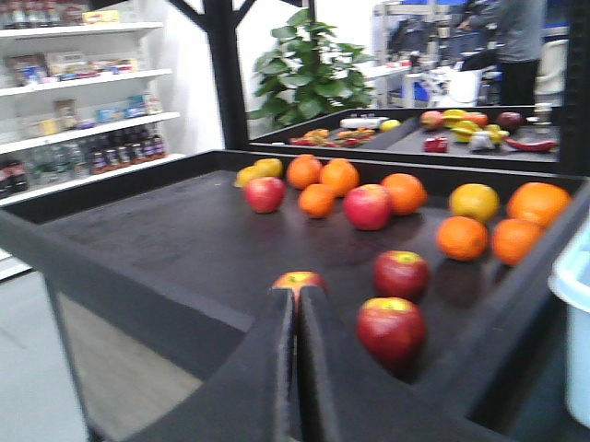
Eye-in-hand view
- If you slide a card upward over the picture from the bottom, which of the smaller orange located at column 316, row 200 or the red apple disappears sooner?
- The red apple.
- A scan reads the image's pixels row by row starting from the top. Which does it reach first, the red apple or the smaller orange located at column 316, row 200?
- The smaller orange.
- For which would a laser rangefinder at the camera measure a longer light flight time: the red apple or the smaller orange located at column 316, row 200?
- The smaller orange.
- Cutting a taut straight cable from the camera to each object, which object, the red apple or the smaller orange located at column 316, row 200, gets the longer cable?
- The smaller orange.
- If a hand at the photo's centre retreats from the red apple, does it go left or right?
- Left.
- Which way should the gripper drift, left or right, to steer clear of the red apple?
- Left.
